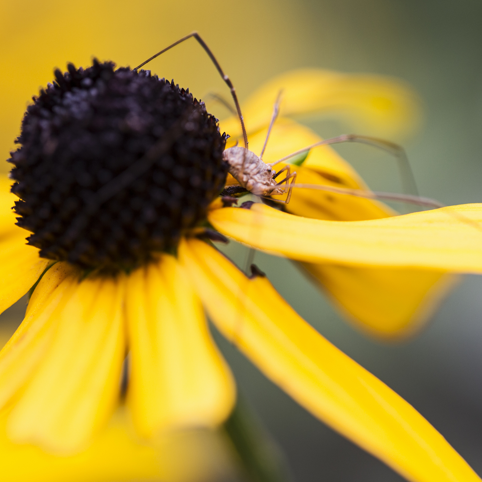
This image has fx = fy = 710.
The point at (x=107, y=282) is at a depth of 0.050 m.
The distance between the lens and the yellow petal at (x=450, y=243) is 0.044 m.
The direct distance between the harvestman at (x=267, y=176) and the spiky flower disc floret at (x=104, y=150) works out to 0.015 m.
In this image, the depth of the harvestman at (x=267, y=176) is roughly 0.059 m.
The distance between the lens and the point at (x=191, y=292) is 0.046 m.
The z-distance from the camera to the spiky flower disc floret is 0.047 m.
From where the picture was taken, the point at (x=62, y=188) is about 0.048 m away.
